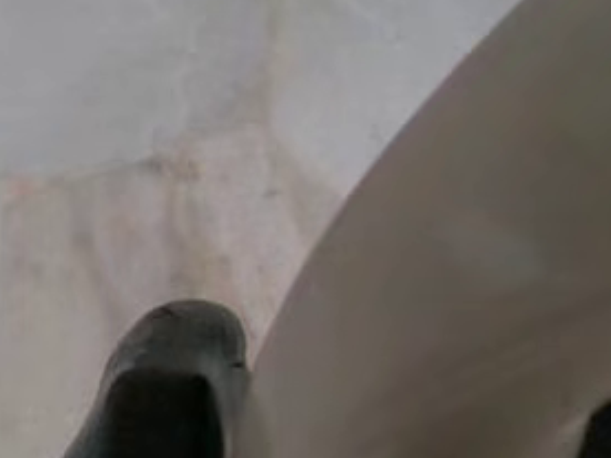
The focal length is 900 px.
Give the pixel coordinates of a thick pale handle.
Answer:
(561, 213)

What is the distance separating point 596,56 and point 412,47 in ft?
2.495

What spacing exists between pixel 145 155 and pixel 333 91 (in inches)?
6.81

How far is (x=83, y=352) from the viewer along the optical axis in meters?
0.688

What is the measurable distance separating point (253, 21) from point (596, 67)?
2.449 feet

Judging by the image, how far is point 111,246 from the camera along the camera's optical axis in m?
0.717

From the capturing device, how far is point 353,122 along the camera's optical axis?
2.577 ft

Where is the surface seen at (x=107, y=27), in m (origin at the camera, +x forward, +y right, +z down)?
(0.772, -0.171, -0.173)

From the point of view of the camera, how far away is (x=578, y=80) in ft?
0.247

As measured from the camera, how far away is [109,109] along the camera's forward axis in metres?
0.751

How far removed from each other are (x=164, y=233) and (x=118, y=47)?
170 millimetres

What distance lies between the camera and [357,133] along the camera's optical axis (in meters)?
0.783

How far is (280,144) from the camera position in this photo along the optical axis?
768mm

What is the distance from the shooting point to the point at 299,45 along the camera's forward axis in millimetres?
799

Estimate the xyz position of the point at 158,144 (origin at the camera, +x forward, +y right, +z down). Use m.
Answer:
(0.749, -0.124, -0.070)
